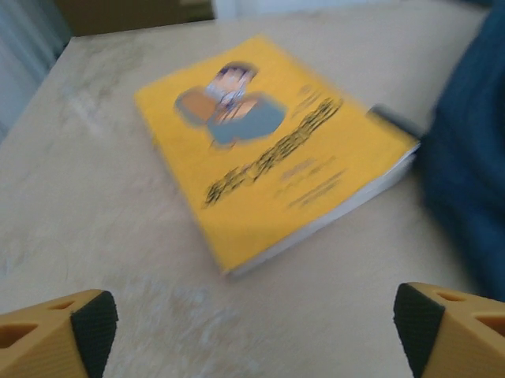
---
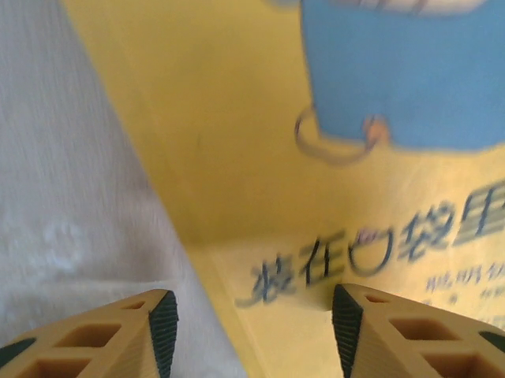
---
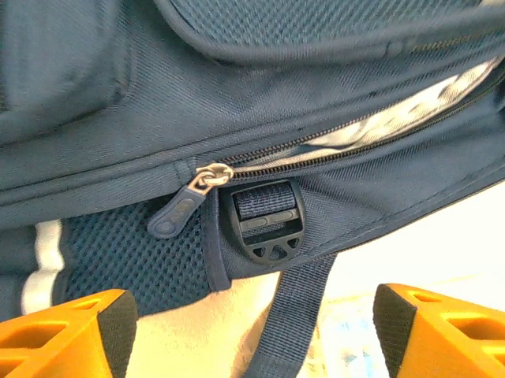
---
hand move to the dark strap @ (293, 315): Right 22 mm, down 57 mm and forward 43 mm.
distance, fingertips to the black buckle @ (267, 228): 39 mm.
